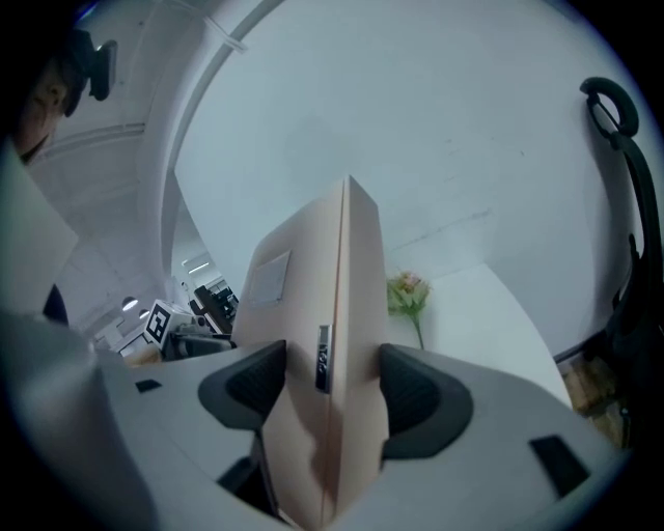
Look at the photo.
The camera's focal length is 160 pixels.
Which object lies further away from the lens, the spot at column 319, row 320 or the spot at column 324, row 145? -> The spot at column 324, row 145.
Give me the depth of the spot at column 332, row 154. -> 41.0 cm.
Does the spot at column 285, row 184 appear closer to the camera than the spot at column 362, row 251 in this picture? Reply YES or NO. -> NO.
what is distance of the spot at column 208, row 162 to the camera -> 61.5 cm.
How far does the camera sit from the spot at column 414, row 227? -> 41.4 cm.
